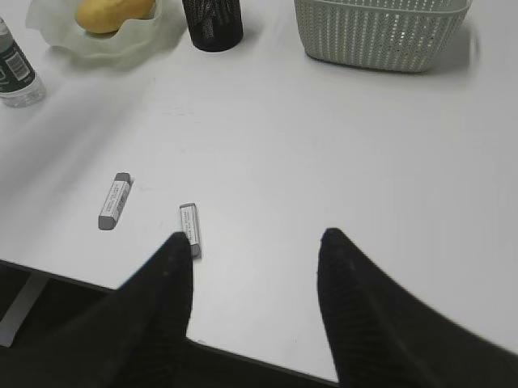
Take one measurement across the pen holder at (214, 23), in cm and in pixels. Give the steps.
Real size ≈ 7.4 cm
Edges: (188, 26), (242, 26)
Apparent size = 242 - 188 = 54 px
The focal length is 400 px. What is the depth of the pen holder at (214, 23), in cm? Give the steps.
Depth = focal length * real size / apparent size = 400 * 7.4 / 54 = 54.8 cm
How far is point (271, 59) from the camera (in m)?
0.54
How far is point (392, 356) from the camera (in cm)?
6.5
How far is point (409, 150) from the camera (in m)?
0.42
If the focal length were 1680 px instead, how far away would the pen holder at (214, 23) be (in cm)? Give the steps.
Depth = focal length * real size / apparent size = 1680 * 7.4 / 54 = 230.2 cm
